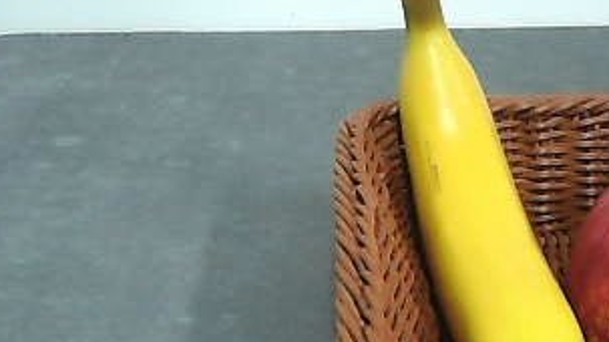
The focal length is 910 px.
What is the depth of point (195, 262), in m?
0.406
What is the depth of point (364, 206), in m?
0.321
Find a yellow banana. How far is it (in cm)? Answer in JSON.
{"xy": [513, 326], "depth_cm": 27.5}
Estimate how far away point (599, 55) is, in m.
0.642
